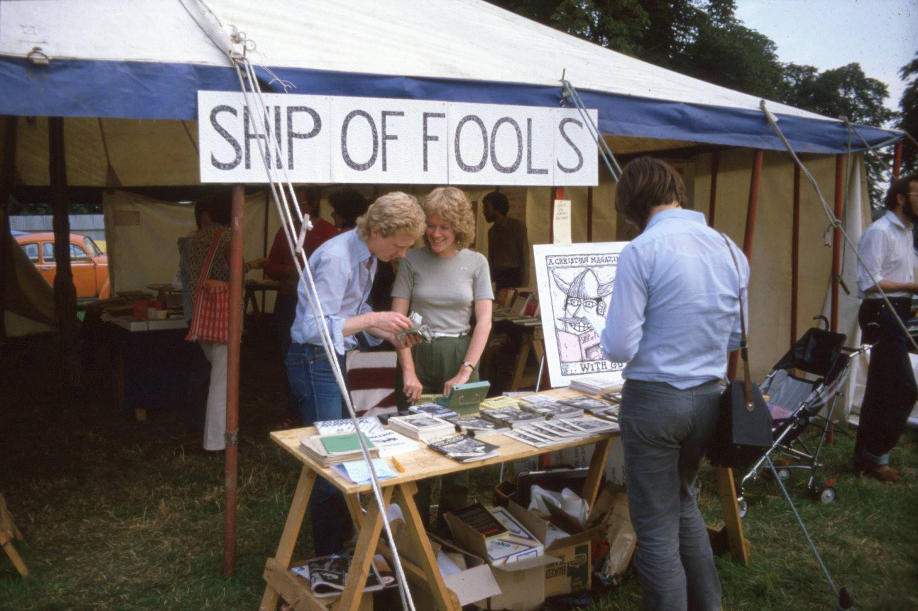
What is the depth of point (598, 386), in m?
3.520
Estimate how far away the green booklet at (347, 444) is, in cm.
246.9
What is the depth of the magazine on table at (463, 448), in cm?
254.1
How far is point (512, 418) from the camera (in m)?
2.984
